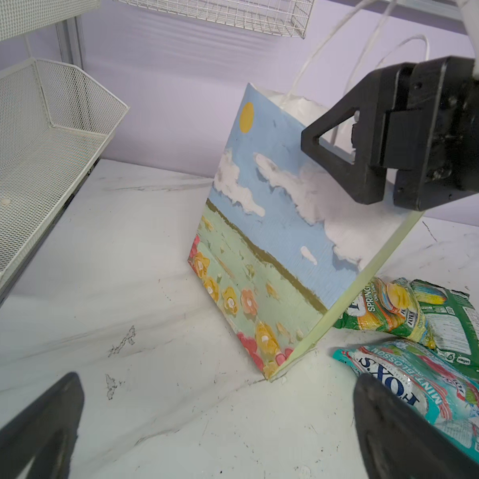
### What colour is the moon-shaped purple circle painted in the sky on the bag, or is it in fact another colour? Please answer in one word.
Yellow

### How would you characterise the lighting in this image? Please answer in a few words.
Bright and fairly even.

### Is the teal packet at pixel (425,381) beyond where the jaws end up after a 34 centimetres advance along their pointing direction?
No.

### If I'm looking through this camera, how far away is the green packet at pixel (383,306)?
43.5 centimetres.

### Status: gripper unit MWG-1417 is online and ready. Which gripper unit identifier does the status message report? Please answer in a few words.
MWG-1417

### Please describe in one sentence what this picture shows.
A black robotic gripper is positioned at a paper gift bag decorated with a sky and flower meadow, above a white marbled surface with snack packets on the right and white wire baskets on the left.

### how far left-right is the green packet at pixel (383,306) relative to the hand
26.9 centimetres right.

